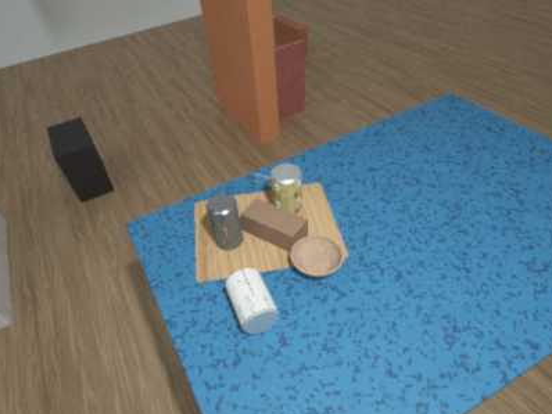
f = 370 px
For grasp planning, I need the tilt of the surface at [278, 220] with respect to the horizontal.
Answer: 1°
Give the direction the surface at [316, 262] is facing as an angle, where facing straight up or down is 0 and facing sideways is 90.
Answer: 0°
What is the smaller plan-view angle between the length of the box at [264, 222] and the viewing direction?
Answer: 53°
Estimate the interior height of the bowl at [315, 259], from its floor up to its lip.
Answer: 30 millimetres
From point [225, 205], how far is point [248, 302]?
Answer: 223 millimetres
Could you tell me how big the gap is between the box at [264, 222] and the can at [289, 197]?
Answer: 26 millimetres
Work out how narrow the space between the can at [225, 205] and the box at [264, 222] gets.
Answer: 11 millimetres
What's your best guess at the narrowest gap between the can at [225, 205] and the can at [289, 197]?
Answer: 107 millimetres
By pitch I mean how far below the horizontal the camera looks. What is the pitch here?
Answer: 42°
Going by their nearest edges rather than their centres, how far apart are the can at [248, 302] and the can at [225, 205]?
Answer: 113 millimetres
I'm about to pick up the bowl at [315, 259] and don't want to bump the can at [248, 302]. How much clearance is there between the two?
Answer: 74 millimetres
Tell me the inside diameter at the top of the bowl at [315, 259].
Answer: 102 millimetres
